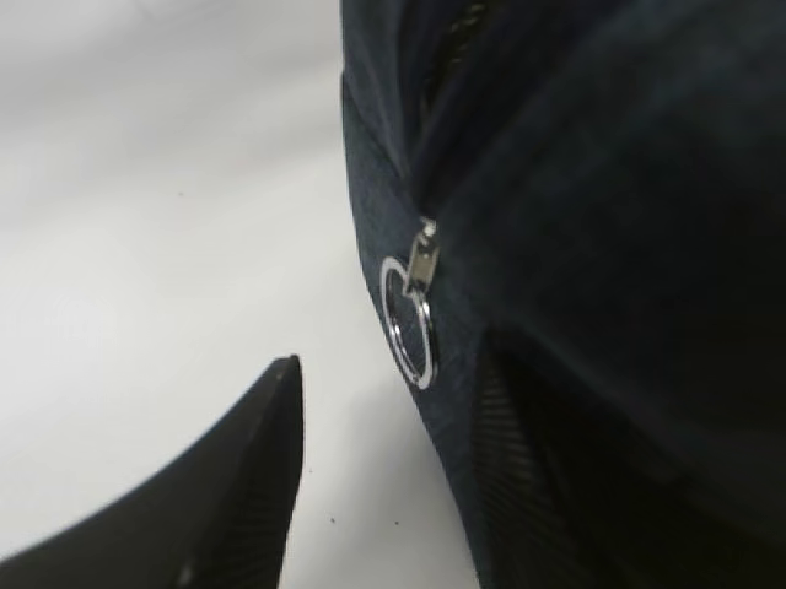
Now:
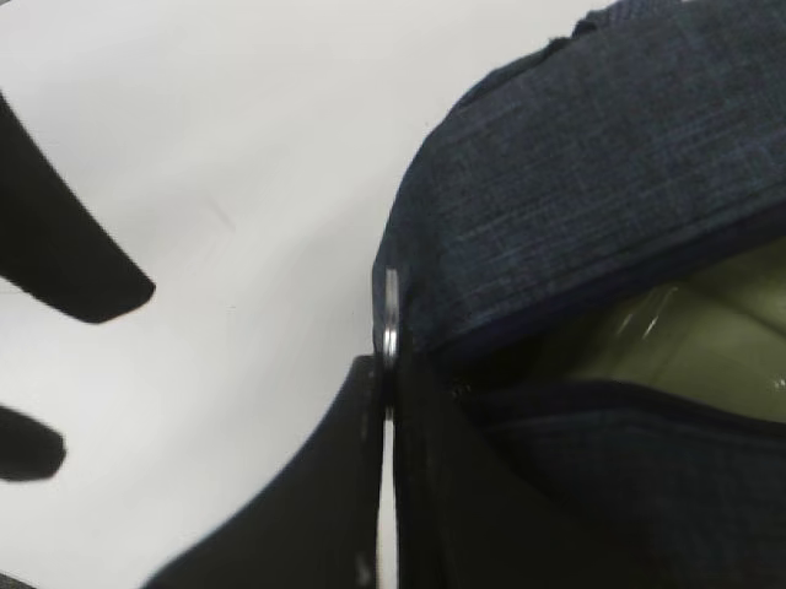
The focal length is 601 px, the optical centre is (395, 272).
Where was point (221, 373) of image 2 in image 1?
[121, 180]
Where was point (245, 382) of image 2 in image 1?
[152, 192]
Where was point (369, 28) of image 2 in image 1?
out of view
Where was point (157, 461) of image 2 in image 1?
[25, 278]
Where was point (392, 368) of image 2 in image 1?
on the gripper
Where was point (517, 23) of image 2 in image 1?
out of view
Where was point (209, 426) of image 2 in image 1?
[99, 240]
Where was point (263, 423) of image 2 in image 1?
[173, 240]
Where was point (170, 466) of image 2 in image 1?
[41, 284]
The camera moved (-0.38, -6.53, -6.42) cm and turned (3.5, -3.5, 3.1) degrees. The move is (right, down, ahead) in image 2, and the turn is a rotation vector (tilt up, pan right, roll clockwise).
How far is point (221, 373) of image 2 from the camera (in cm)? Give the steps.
Match in image 1: (121, 180)
Lens distortion: small
Corrected for the turn = (121, 180) rotated by (-3.5, 3.5, -3.1) degrees = (162, 233)
Shift in y = 233 - 373 = -140 px
Pixels from centre = 233 - 272 = -39 px
Depth = (focal length * move down - pixels from centre * move ahead) / shift = (601 * (-6.53) - (-39) * (-6.42)) / (-140) = (-3924.53 - 250.38) / (-140) = -4174.91 / (-140) = 29.8 cm
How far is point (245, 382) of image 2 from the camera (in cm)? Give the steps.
Match in image 1: (152, 192)
Lens distortion: small
Corrected for the turn = (152, 192) rotated by (-3.5, 3.5, -3.1) degrees = (192, 242)
Shift in y = 242 - 382 = -140 px
Pixels from centre = 242 - 272 = -30 px
Depth = (focal length * move down - pixels from centre * move ahead) / shift = (601 * (-6.53) - (-30) * (-6.42)) / (-140) = (-3924.53 - 192.6) / (-140) = -4117.13 / (-140) = 29.4 cm
